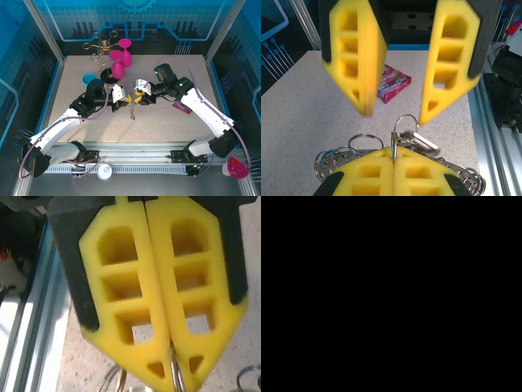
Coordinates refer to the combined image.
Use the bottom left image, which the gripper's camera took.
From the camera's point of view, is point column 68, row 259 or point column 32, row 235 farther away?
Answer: point column 32, row 235
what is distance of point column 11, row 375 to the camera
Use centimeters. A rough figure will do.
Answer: approximately 40 cm
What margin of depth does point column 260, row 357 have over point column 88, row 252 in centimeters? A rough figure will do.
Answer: approximately 28 cm
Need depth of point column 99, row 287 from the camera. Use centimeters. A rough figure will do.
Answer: approximately 10 cm
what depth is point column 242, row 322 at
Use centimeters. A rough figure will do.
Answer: approximately 41 cm
